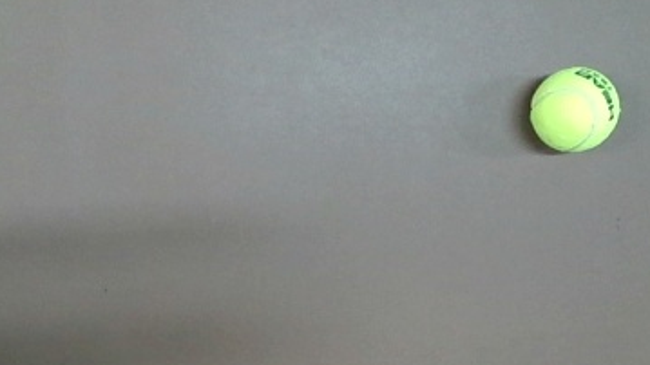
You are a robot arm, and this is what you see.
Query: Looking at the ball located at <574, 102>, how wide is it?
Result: 65 millimeters.
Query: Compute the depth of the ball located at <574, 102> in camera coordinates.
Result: 535 millimeters.
